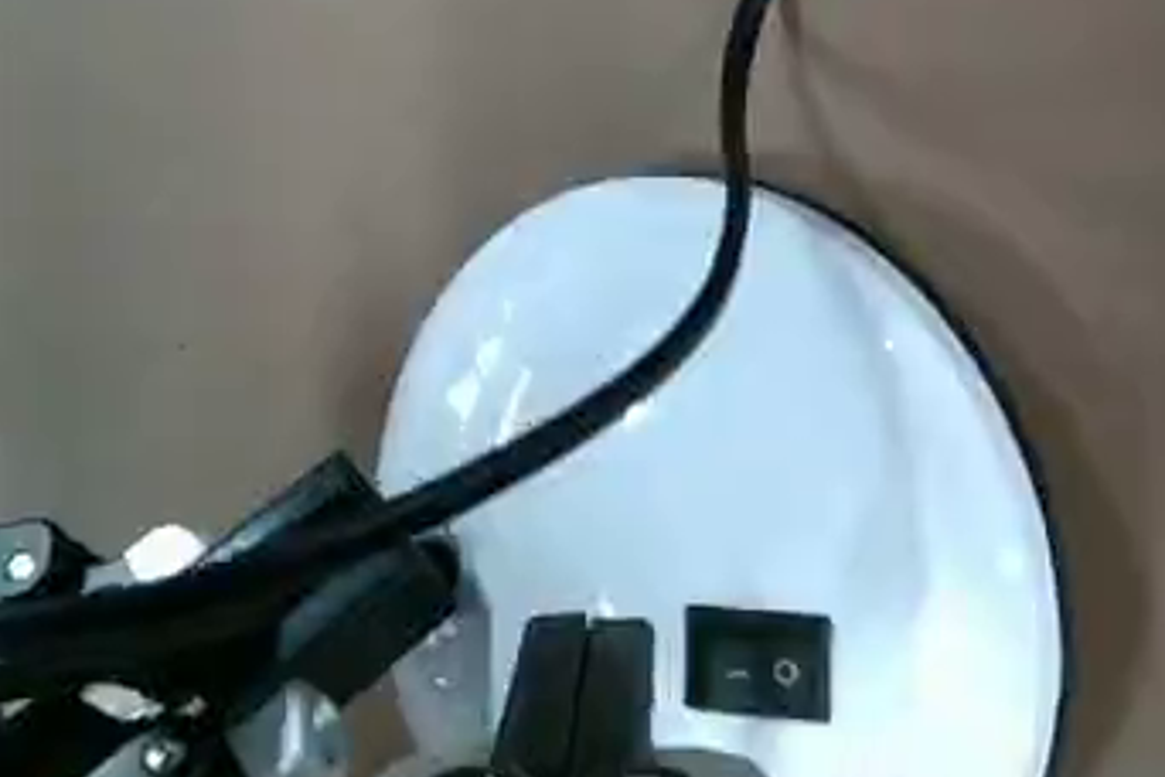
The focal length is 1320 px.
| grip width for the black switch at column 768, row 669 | 0.02 m. |
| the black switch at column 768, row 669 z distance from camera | 0.21 m. |
